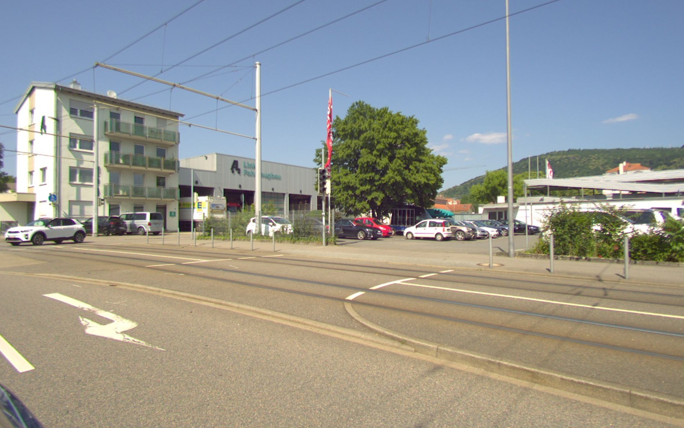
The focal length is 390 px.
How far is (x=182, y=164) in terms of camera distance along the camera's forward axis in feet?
157

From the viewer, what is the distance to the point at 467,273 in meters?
10.2

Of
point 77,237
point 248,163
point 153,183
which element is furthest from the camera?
point 248,163

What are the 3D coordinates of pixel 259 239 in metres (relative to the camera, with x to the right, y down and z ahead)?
(-4.40, 1.33, 20.91)

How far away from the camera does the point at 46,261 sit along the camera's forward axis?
13.2m

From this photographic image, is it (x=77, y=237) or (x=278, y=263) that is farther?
(x=77, y=237)

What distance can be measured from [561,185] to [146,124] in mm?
63019

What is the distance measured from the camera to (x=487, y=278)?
9.07 meters

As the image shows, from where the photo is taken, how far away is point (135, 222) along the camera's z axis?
106ft

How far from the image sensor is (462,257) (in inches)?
514

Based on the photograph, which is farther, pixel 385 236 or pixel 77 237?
pixel 385 236

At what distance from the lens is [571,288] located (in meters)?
7.87

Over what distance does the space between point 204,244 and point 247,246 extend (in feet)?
11.2

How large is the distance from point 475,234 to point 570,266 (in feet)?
61.9

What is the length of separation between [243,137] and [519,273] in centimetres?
1535

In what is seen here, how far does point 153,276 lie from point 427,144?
2992 centimetres

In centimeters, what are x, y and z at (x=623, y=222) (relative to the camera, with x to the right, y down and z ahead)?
(807, 24, 1169)

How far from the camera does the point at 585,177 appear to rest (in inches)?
2694

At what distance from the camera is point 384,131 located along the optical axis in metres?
34.0

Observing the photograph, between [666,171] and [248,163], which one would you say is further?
[666,171]

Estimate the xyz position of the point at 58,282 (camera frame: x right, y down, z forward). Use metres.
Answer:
(-6.85, 1.60, 9.24)

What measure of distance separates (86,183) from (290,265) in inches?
1163

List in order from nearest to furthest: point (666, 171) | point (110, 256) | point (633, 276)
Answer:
point (633, 276)
point (110, 256)
point (666, 171)
